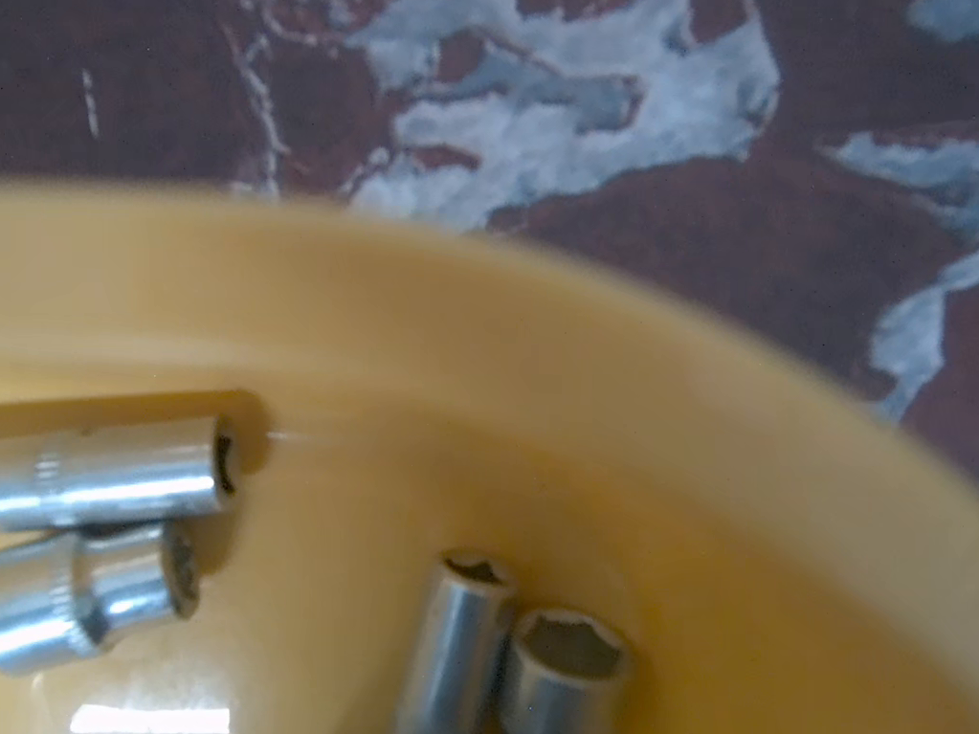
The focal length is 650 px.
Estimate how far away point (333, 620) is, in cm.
9.4
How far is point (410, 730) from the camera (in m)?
0.088
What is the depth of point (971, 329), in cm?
8.5
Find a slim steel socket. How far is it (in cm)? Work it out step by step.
Position in the image: (112, 476)
Edges: (42, 436), (52, 528)
Apparent size = √((52 − 42)² + (528 − 436)²) = 93 px
Actual size ≈ 1.1 cm
Depth = focal length × actual size / apparent size = 650 × 1.1 / 93 = 7.7 cm
